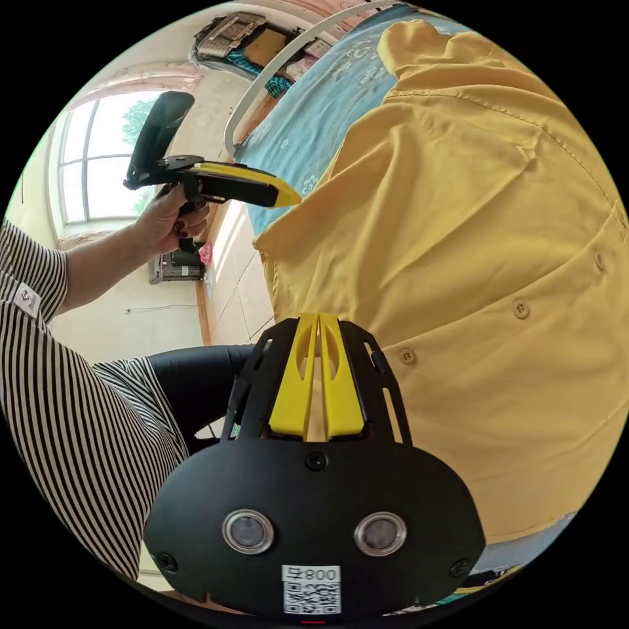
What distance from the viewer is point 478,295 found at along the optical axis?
0.108 m

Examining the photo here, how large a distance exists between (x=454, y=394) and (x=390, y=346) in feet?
0.248

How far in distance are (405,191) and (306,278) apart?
0.509 feet

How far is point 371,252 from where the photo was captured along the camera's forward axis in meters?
0.170

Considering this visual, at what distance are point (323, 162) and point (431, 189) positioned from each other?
15.6 cm

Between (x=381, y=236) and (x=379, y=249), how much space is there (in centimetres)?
1.4

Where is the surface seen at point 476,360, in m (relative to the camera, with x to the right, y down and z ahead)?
(0.130, 0.034, 0.111)

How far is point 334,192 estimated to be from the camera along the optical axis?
0.187 meters

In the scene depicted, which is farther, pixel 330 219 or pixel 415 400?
pixel 330 219

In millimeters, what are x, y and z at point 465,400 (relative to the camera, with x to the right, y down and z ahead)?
(130, 70, 117)

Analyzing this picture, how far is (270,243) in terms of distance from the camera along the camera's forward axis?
0.256 m

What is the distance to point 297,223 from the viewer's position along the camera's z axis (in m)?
0.226

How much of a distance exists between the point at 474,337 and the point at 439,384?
0.166 ft

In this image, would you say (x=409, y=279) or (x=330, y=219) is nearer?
(x=409, y=279)

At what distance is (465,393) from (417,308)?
8.8cm

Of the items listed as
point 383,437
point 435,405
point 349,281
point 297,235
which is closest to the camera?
point 383,437

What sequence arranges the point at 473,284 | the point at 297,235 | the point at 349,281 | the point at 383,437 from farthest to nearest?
the point at 297,235 > the point at 349,281 > the point at 473,284 > the point at 383,437

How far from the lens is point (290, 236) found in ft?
0.791

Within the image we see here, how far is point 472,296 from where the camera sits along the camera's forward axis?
11.2 cm

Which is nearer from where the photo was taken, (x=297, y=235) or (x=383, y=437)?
(x=383, y=437)

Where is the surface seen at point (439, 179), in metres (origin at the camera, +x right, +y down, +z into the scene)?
(0.111, -0.125, 0.112)

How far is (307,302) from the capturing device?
23.5cm

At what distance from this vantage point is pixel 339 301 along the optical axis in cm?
20.2
